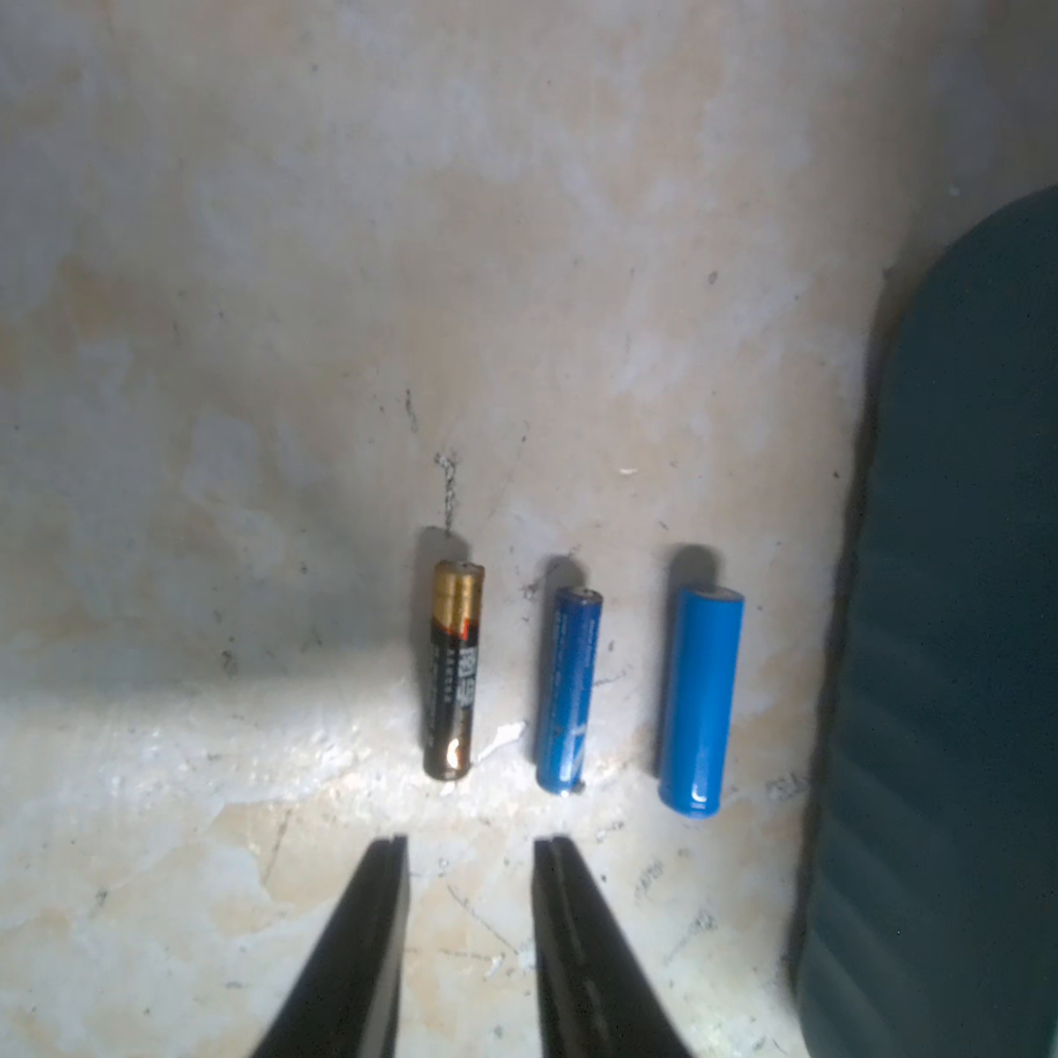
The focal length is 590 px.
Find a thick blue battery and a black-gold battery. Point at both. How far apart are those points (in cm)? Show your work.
Thick blue battery: pixel (710, 607), depth: about 12.7 cm
Black-gold battery: pixel (457, 585), depth: about 11.8 cm
Offset in the image plane: about 5.4 cm
Depth offset = 12.7 - 11.8 = 0.9 cm
Straight-line distance = sqrt(offset in the image plane^2 + depth offset^2) = sqrt(5.4^2 + 0.9^2) = 5.5 cm
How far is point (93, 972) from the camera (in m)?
0.125
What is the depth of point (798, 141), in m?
0.126
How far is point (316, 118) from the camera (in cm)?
10.8
